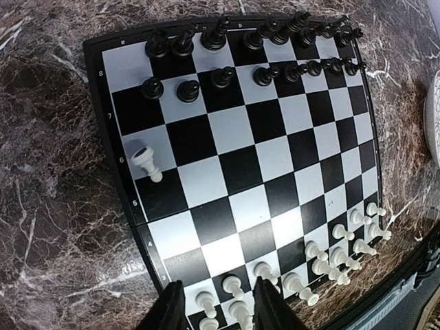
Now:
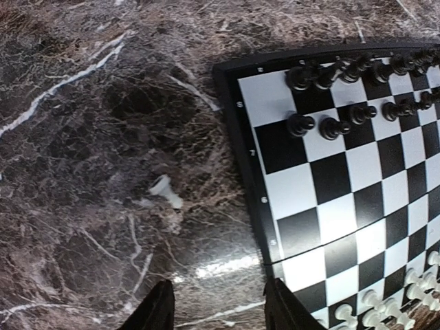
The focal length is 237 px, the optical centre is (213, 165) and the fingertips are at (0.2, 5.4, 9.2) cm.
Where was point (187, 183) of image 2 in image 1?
[60, 148]
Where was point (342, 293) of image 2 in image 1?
[225, 264]
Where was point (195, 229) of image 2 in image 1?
[69, 193]
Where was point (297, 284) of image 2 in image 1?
[169, 250]
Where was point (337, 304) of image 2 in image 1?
[223, 275]
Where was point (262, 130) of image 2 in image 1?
[120, 96]
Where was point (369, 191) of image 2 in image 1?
[239, 155]
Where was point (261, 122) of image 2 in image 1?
[119, 88]
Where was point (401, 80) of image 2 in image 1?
[280, 49]
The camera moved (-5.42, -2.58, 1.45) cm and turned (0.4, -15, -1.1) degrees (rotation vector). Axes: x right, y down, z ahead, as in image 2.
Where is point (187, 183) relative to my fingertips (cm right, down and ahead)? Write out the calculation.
Match in image 1: (60, 148)
Lens distortion: too large to triangulate
Depth by eye ≈ 16.5 cm
Right of the camera = (x - centre x) · depth / focal length = (187 - 213) · 16.5 / 237 = -1.8 cm
Down from the camera = (y - centre y) · depth / focal length = (183 - 165) · 16.5 / 237 = 1.3 cm
Offset = (right, down, depth) - fingertips = (-1.8, 1.3, 16.5) - (0.2, 5.4, 9.2) = (-2.0, -4.1, 7.3) cm
Between the fingers? no
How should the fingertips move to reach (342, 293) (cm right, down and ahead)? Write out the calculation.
Match in image 1: (225, 264)
Lens distortion: too large to triangulate
Depth by eye ≈ 16.1 cm
Right of the camera ≈ 10.9 cm
Down from the camera ≈ 10.9 cm
Offset = (right, down, depth) - fingertips = (10.9, 10.9, 16.1) - (0.2, 5.4, 9.2) = (10.7, 5.5, 6.9) cm
Between the fingers? no
